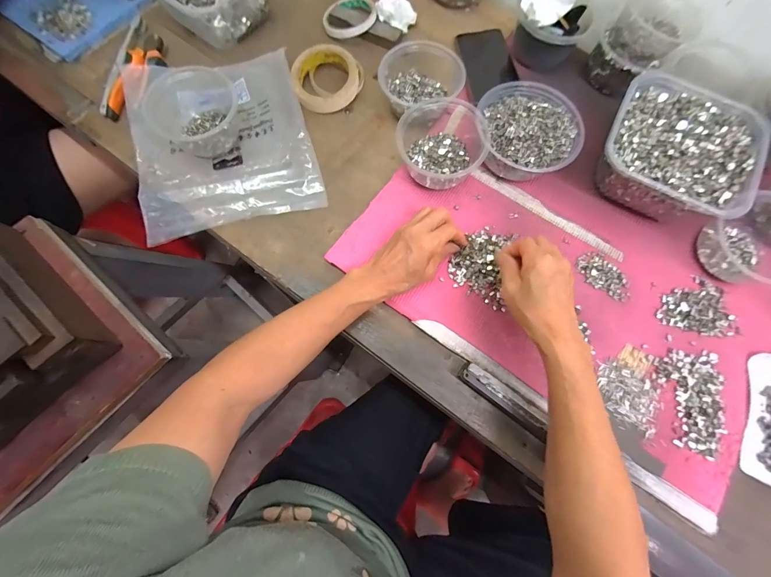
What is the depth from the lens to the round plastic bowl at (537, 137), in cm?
44.8
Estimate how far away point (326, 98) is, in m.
0.480
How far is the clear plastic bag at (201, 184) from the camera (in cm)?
45.7
